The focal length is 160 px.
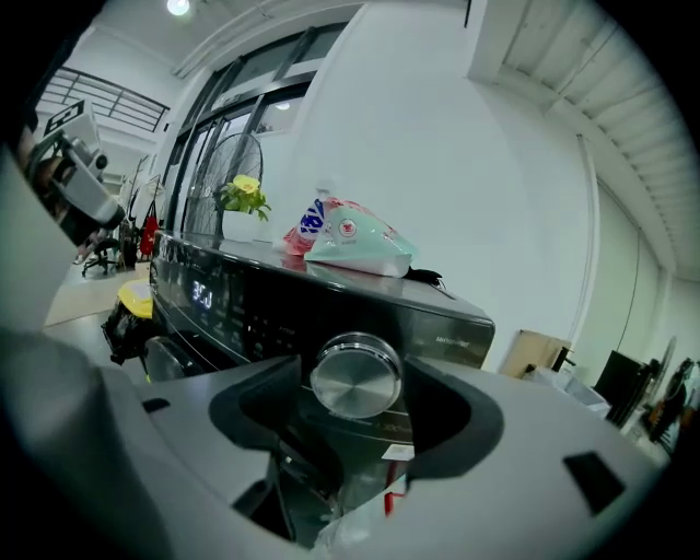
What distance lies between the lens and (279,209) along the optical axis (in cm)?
100.2

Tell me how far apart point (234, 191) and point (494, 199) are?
1.152 m

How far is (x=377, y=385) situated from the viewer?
100 mm

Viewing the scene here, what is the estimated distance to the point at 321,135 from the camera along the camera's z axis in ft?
2.886

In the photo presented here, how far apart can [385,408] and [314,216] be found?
26.1cm

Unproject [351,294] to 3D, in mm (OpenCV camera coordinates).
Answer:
(2, 12, 120)

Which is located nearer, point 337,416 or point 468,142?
point 337,416

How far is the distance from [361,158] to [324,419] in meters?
1.101

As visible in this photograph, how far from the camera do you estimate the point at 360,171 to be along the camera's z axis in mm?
849

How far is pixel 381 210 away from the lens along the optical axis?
2.783ft

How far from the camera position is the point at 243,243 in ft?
1.068

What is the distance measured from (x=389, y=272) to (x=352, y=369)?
0.182 m

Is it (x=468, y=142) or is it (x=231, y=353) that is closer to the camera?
(x=231, y=353)

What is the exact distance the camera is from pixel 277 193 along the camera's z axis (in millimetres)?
998

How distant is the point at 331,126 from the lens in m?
0.855

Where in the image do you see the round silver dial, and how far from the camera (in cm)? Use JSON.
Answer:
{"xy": [356, 377], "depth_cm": 10.1}

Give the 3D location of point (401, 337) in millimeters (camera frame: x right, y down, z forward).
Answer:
(39, 44, 117)

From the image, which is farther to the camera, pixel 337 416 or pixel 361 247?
pixel 361 247
